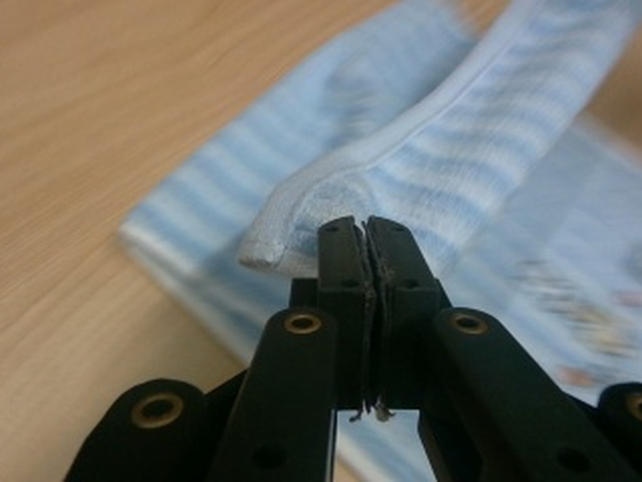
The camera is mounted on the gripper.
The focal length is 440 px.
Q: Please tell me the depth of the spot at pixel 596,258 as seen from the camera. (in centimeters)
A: Roughly 24.5 centimeters.
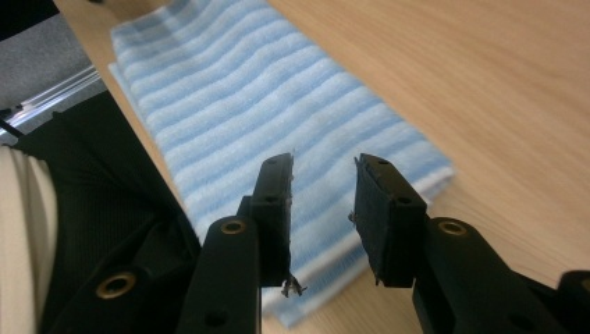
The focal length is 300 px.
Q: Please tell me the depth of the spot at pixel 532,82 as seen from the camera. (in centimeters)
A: Roughly 20.8 centimeters.
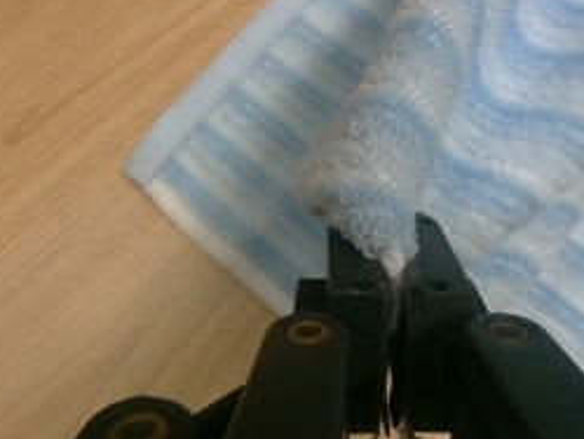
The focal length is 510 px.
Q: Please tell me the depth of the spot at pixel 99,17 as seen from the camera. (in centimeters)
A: Roughly 21.0 centimeters.
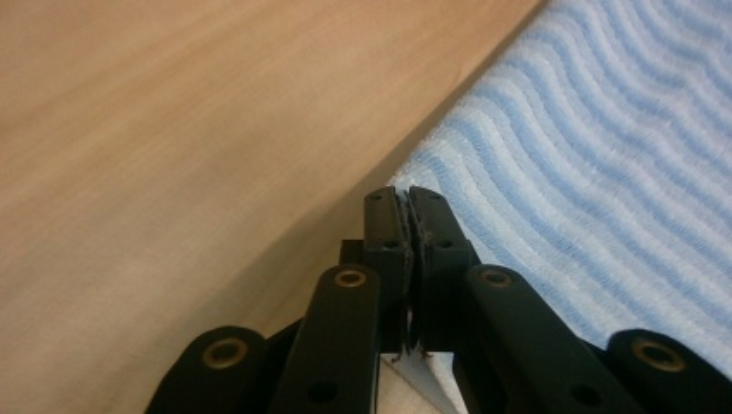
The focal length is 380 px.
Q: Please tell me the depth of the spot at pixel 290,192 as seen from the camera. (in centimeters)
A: Roughly 13.4 centimeters.
